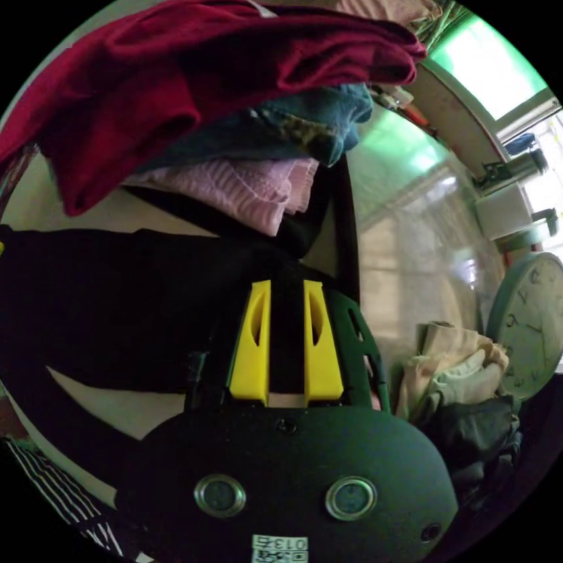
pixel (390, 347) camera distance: 23.2 centimetres
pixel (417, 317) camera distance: 26.9 centimetres
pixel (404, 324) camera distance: 25.6 centimetres
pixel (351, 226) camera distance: 27.8 centimetres
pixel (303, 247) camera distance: 28.3 centimetres
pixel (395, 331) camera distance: 24.8 centimetres
